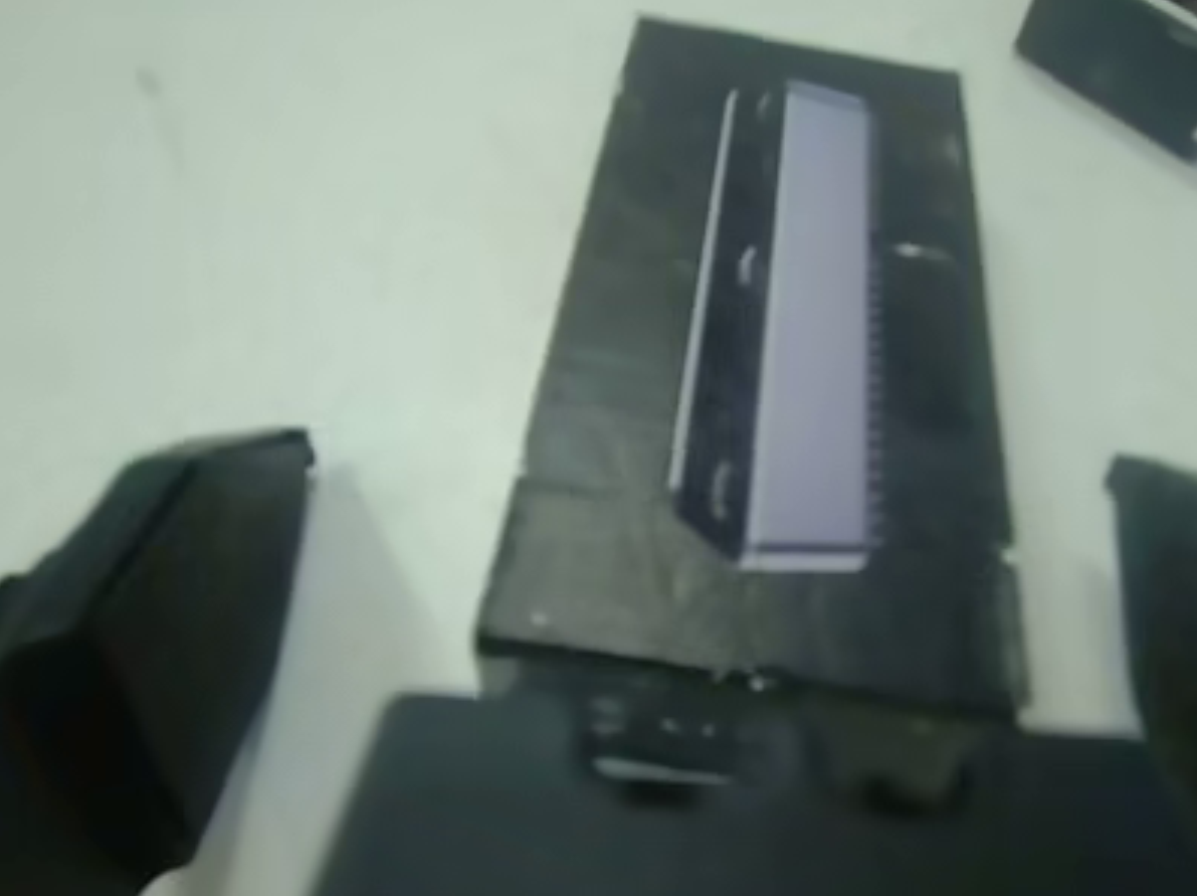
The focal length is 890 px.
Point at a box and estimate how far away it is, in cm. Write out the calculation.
Pixel: (758, 502)
Endpoints: (553, 346), (998, 442)
Span in pixels = sqrt((998 - 553)^2 + (442 - 346)^2) = 455 px
Physical span ≈ 5.3 cm
Distance = focal length * physical span / span in pixels = 890 * 5.3 / 455 = 10.4 cm
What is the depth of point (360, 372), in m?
0.128
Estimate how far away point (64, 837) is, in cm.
7.1
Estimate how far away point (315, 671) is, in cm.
10.3
